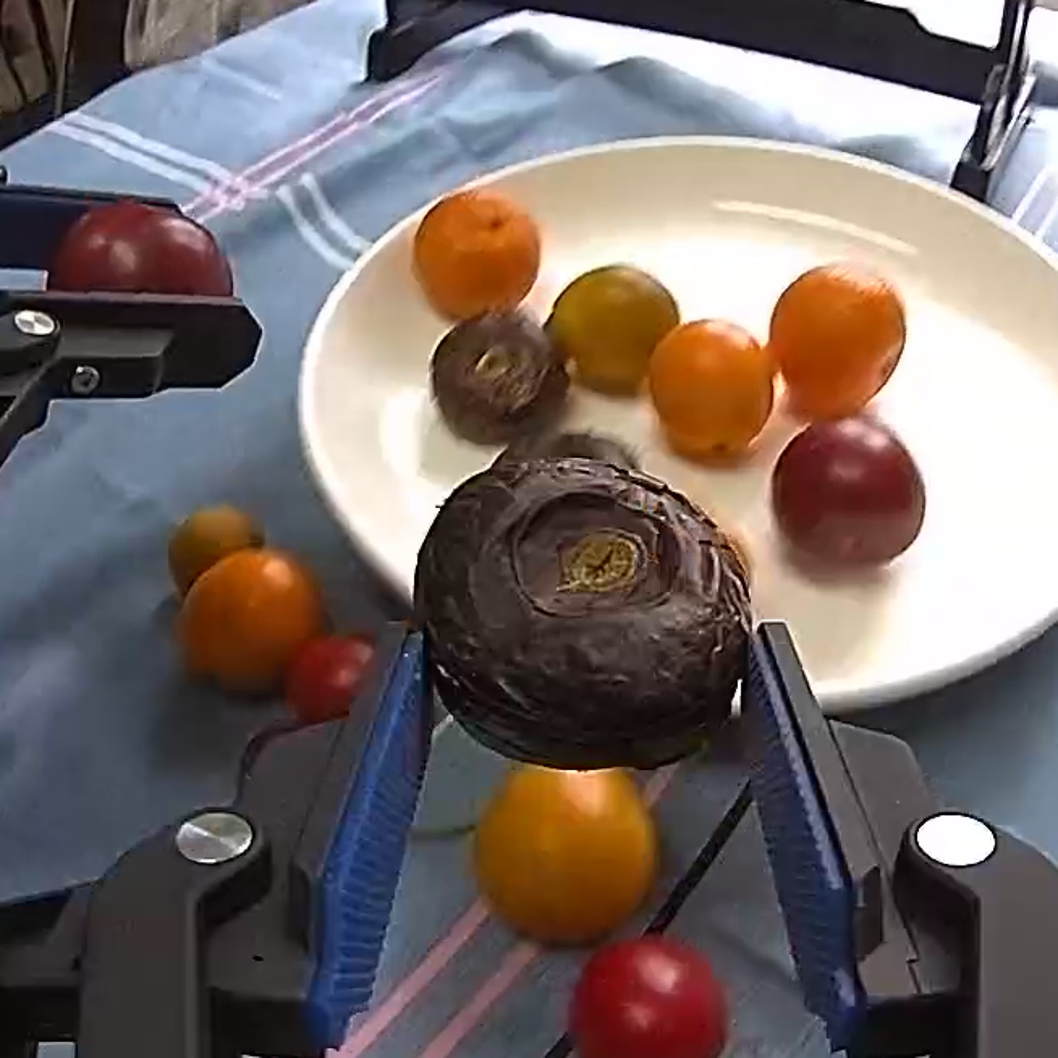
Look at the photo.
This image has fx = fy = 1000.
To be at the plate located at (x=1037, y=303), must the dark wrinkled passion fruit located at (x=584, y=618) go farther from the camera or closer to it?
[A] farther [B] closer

A

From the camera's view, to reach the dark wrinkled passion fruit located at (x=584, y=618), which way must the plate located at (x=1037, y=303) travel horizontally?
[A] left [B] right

A

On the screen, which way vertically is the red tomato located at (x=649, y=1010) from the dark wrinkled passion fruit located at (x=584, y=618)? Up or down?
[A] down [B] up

A

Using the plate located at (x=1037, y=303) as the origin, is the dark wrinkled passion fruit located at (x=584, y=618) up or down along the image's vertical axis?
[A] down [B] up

A

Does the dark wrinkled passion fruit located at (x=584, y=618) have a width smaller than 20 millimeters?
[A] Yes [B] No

B

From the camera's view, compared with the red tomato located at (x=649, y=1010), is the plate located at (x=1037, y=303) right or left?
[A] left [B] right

B

